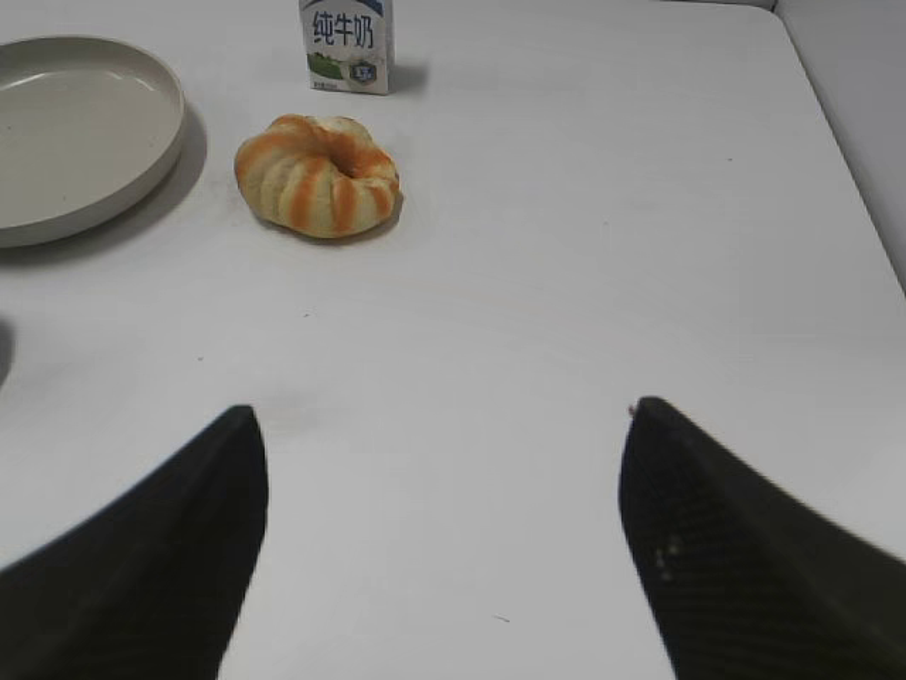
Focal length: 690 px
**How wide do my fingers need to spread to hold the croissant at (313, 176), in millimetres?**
97 millimetres, roughly.

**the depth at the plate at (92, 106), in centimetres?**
50.4 centimetres or so.

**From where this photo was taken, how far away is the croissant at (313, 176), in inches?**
Depth: 16.0 inches.

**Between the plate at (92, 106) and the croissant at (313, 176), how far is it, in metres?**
approx 0.215 metres

